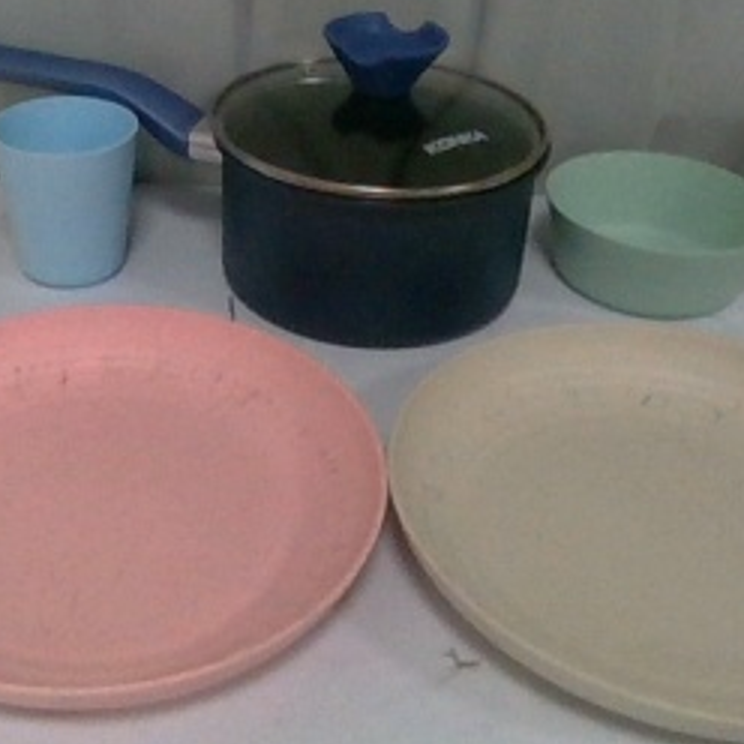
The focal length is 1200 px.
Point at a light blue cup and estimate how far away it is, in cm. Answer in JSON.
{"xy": [61, 145], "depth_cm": 64.9}
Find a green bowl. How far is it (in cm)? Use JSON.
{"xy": [655, 265], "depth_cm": 59.2}
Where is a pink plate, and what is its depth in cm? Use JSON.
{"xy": [94, 505], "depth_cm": 48.3}
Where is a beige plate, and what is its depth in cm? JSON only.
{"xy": [622, 496], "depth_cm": 48.6}
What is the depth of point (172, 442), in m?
0.518
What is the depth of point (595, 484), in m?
0.493
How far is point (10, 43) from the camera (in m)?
0.676
